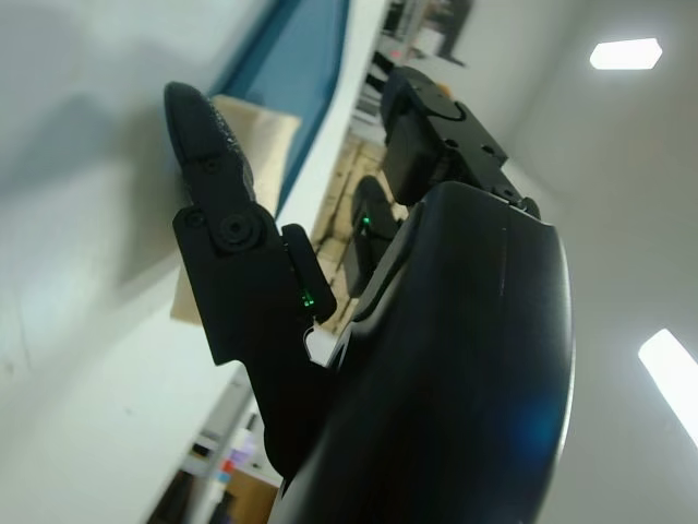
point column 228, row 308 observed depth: 2.8 in
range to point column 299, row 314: 2.9 in
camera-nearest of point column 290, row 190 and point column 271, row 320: point column 271, row 320
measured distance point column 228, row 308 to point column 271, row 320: 0.4 in
